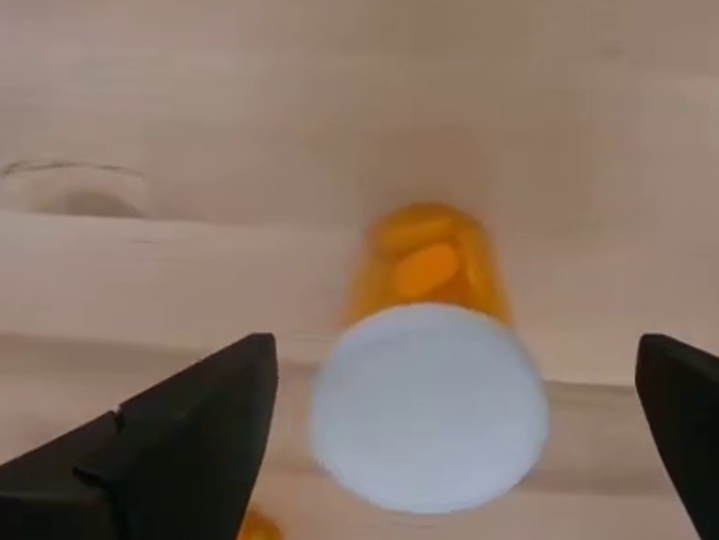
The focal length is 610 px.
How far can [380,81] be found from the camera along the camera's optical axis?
0.488 ft

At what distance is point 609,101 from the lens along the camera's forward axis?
0.14m

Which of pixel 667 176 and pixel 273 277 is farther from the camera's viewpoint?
pixel 273 277

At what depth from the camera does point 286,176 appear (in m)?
0.16

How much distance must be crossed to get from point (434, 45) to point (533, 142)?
35 mm

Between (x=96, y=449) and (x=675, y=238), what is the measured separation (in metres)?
0.15

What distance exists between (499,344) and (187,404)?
5.3cm

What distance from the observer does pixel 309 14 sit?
5.66 inches

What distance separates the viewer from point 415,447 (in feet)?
0.38

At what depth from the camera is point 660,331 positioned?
0.559 feet

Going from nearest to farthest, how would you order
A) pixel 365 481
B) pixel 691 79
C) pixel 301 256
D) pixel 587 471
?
1. pixel 365 481
2. pixel 691 79
3. pixel 301 256
4. pixel 587 471

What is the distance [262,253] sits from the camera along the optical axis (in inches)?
6.83

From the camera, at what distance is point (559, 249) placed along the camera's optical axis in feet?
0.53

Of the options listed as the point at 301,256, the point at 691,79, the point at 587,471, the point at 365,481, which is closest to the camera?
the point at 365,481

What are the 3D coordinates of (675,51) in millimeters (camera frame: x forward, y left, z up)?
(137, -76, 52)

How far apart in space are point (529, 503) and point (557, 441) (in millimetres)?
28

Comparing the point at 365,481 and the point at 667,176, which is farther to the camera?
the point at 667,176

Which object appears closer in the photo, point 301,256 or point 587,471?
point 301,256

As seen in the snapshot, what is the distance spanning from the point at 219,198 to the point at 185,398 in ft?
0.32

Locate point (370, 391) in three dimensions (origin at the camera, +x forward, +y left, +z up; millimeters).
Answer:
(111, -2, -22)

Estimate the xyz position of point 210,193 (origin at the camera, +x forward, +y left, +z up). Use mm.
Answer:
(167, 40, 21)

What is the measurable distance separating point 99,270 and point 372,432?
0.352 ft

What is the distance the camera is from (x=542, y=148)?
0.15 m
